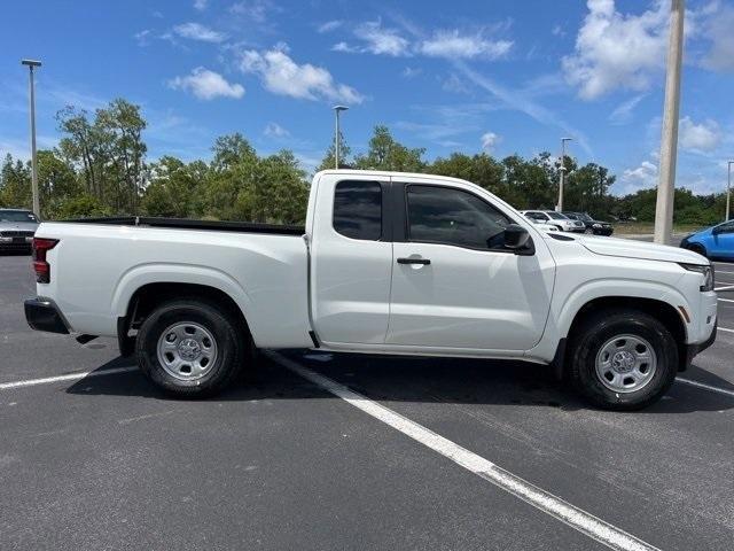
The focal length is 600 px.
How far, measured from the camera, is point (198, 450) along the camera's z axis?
3994 mm

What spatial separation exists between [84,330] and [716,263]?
20937 millimetres

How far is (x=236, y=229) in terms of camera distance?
19.4 ft

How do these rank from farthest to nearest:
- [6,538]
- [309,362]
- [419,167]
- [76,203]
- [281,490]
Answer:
1. [419,167]
2. [76,203]
3. [309,362]
4. [281,490]
5. [6,538]

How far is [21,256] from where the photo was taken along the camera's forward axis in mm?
18156

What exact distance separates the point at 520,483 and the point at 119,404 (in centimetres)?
321

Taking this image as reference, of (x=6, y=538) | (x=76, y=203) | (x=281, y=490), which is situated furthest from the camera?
(x=76, y=203)

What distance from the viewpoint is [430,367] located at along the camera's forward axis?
6113 millimetres

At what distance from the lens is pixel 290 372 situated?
5887 mm

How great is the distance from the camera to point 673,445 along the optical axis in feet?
13.9

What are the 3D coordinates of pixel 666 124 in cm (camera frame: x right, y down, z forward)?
(616, -310, 1234)

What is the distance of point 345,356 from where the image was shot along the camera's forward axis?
650cm

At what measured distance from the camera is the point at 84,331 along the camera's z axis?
16.4 feet

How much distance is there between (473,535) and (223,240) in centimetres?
294

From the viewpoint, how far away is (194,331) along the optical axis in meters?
5.00

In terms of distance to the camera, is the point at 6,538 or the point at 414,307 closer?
the point at 6,538

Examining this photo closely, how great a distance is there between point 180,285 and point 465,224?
2402 millimetres

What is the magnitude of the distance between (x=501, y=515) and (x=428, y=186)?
2675 mm

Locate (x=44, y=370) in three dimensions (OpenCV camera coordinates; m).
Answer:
(-3.15, 0.92, 5.86)

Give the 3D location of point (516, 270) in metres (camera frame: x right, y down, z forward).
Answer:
(1.19, -0.04, 4.77)

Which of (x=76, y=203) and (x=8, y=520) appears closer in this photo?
(x=8, y=520)

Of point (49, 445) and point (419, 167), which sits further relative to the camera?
point (419, 167)

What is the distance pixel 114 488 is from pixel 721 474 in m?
3.70
